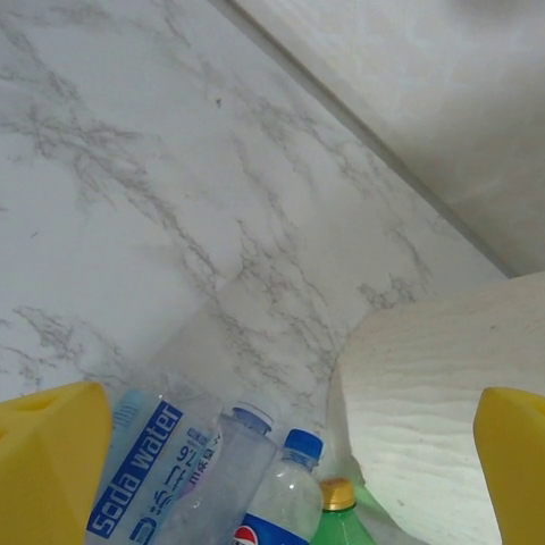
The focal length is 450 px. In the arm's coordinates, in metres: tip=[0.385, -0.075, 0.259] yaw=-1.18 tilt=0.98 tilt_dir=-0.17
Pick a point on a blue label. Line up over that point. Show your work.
Blue label: pixel (111, 505)
Spot straight below the gripper: (54, 393)
Gap right in the image ~ 0.026 m
Gap up in the image ~ -0.058 m
Image right, in the arm's axes = (cos(yaw), sin(yaw)) = (cos(-1.18), sin(-1.18)) = (0.381, -0.925)
Image up, in the arm's axes = (-sin(yaw), cos(yaw)) = (0.925, 0.381)
Move = gap right * image right + gap up * image up = 0.026 * (0.381, -0.925) + (-0.058) * (0.925, 0.381) = (-0.044, -0.046) m
Goal = tip + move = (0.385, -0.075) + (-0.044, -0.046) = (0.341, -0.121) m
Length of the move = sqrt((-0.044)**2 + (-0.046)**2) = 0.064 m
Already lined up (within 0.02 m)? 0.064 >= 0.02, so no
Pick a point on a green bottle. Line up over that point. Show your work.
Green bottle: pixel (341, 527)
Spot straight below the gripper: (54, 393)
Gap right in the image ~ 0.217 m
Gap up in the image ~ -0.101 m
Image right, in the arm's axes = (cos(yaw), sin(yaw)) = (cos(-1.18), sin(-1.18)) = (0.381, -0.925)
Image up, in the arm's axes = (-sin(yaw), cos(yaw)) = (0.925, 0.381)
Move = gap right * image right + gap up * image up = 0.217 * (0.381, -0.925) + (-0.101) * (0.925, 0.381) = (-0.011, -0.239) m
Goal = tip + move = (0.385, -0.075) + (-0.011, -0.239) = (0.374, -0.314) m
Length of the move = sqrt((-0.011)**2 + (-0.239)**2) = 0.239 m
Already lined up (within 0.02 m)? 0.239 >= 0.02, so no
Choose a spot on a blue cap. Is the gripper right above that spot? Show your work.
Blue cap: pixel (301, 442)
Spot straight below the gripper: (54, 393)
Gap right in the image ~ 0.176 m
Gap up in the image ~ -0.033 m
Image right, in the arm's axes = (cos(yaw), sin(yaw)) = (cos(-1.18), sin(-1.18)) = (0.381, -0.925)
Image up, in the arm's axes = (-sin(yaw), cos(yaw)) = (0.925, 0.381)
Move = gap right * image right + gap up * image up = 0.176 * (0.381, -0.925) + (-0.033) * (0.925, 0.381) = (0.037, -0.175) m
Goal = tip + move = (0.385, -0.075) + (0.037, -0.175) = (0.422, -0.250) m
Length of the move = sqrt(0.037**2 + (-0.175)**2) = 0.179 m
Lined up (within 0.02 m)? 0.179 >= 0.02, so no
